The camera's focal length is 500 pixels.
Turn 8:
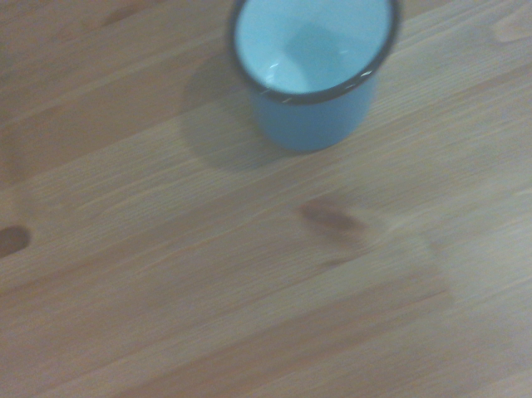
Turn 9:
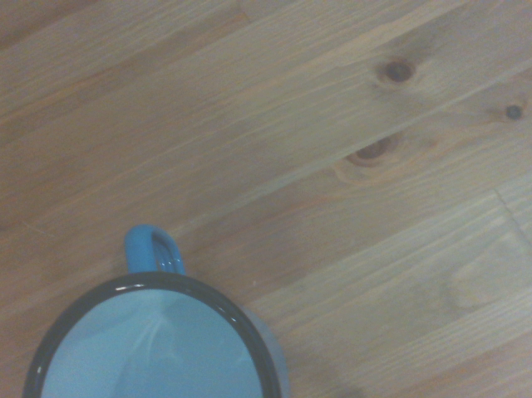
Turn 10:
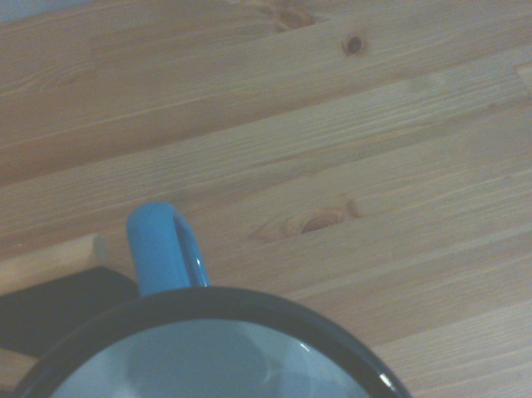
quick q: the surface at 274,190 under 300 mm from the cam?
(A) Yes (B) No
(B) No

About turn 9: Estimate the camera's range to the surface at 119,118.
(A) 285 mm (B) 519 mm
(A) 285 mm

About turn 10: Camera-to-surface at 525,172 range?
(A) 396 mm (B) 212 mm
(A) 396 mm

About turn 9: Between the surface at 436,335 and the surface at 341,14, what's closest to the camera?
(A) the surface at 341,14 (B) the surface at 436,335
(B) the surface at 436,335

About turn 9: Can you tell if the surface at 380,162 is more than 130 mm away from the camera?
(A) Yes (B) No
(A) Yes

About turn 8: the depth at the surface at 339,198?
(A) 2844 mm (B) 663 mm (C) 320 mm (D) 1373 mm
(C) 320 mm

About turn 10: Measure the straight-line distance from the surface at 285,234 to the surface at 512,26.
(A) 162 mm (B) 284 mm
(B) 284 mm

